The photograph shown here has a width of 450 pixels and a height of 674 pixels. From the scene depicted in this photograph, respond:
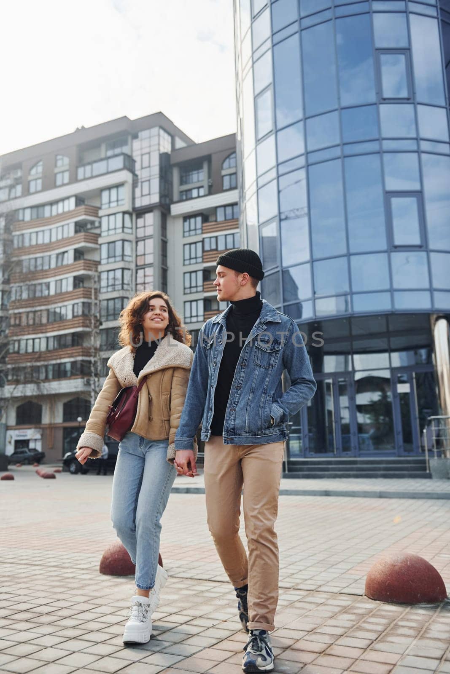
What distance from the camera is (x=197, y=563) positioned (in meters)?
5.84

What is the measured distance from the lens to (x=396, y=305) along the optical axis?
1764cm

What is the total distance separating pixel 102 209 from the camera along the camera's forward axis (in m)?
49.6

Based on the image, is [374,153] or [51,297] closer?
[374,153]

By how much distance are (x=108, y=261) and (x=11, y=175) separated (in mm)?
12757

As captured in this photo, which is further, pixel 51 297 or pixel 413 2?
pixel 51 297

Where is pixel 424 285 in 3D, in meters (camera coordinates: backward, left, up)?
(-17.83, -5.99, 1.54)

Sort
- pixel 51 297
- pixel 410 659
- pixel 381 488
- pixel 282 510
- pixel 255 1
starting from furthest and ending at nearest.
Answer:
pixel 51 297 > pixel 255 1 > pixel 381 488 > pixel 282 510 > pixel 410 659

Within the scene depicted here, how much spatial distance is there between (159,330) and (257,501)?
150 cm

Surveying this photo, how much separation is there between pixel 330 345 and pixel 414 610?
17167 millimetres

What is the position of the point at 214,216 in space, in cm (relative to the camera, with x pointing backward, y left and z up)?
(-4778, 82, 971)

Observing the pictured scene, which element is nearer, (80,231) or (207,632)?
(207,632)

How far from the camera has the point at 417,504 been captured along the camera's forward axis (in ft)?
35.3

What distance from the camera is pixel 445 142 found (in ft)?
62.0

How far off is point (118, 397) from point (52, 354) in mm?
45873

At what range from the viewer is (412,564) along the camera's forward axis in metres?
4.43

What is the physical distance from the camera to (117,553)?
5348 mm

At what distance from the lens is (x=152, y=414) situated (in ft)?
12.6

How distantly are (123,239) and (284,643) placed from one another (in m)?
46.6

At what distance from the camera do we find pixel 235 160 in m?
46.8

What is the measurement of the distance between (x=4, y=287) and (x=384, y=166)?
35.6 meters

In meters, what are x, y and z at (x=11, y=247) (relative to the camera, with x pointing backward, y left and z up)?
(-42.34, 15.25, 6.40)

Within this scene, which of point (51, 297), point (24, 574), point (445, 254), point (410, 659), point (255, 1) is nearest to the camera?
point (410, 659)
